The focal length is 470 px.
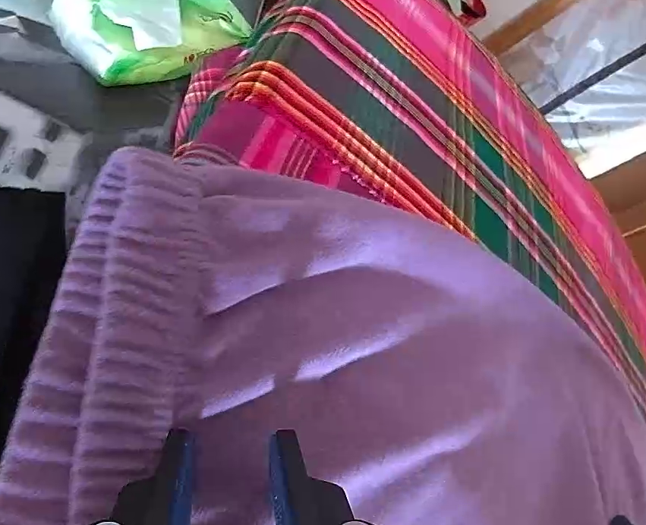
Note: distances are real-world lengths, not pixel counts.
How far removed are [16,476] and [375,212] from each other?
5.74 inches

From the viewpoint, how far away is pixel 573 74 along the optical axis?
55.70 inches

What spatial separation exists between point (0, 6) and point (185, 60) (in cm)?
15.9

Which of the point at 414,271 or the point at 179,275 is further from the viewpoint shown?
the point at 414,271

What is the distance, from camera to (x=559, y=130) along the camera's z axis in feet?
5.28

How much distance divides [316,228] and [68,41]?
9.58 inches

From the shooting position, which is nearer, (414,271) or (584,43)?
(414,271)

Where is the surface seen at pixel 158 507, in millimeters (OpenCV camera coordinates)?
(-31, 47, 77)

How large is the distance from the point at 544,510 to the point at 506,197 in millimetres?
202

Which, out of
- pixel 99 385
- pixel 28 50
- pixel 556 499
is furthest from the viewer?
pixel 28 50

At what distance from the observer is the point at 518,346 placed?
0.743 feet

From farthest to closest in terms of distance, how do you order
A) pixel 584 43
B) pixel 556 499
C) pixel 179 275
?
pixel 584 43, pixel 556 499, pixel 179 275

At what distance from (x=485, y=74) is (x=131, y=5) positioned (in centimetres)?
30.6

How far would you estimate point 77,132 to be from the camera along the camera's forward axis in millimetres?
263

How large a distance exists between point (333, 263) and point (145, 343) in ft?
0.24

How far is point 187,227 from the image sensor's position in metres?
0.13

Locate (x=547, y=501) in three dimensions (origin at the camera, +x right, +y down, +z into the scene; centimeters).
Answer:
(13.2, 12.5, 21.7)

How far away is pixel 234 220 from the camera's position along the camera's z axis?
5.50 inches

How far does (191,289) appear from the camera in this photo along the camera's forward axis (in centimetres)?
12.5

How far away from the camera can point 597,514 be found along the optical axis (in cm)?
25.3

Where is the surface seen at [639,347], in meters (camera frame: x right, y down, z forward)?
(0.396, 0.086, 0.476)

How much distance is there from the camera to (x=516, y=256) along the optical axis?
290mm
